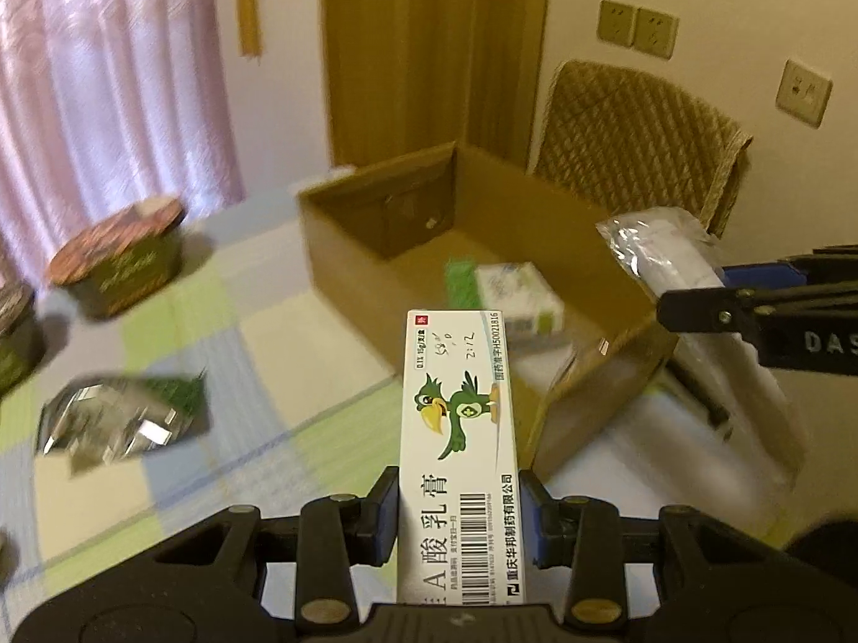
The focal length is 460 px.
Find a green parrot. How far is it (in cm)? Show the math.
Location: (466, 403)
Opposite edges: (424, 421), (485, 395)
Apparent size = √((485 - 424)² + (421 - 395)²) = 66 px
Physical size ≈ 2.2 cm
Depth = focal length × physical size / apparent size = 460 × 2.2 / 66 = 15.3 cm
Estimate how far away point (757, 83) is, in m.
0.535
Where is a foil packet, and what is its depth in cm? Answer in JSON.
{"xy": [100, 420], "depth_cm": 32.1}
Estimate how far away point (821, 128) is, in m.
0.486
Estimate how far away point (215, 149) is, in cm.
124.0
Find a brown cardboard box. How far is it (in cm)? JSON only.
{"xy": [383, 229], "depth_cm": 51.9}
